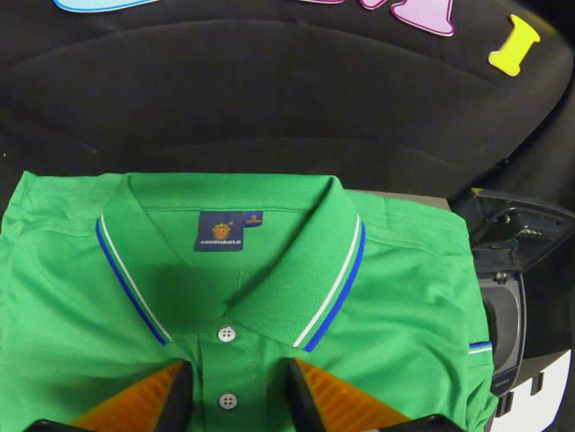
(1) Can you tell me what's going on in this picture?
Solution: A green polo shirt with blue and white trim is laid out flat in front of a robot gripper, with a black backdrop and some colorful letter-like shapes behind it.
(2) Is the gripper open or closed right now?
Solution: The gripper is open, with its two fingers apart.
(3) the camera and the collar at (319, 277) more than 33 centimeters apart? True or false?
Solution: false
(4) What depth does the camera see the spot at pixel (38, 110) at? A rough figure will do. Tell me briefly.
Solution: It's roughly 41 centimeters from the lens.
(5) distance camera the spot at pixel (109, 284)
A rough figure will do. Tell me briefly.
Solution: It's roughly 16 centimeters from the lens.
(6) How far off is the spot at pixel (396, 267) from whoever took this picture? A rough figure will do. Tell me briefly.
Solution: It's roughly 19 centimeters from the lens.
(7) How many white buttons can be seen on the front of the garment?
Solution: Two white buttons are visible.
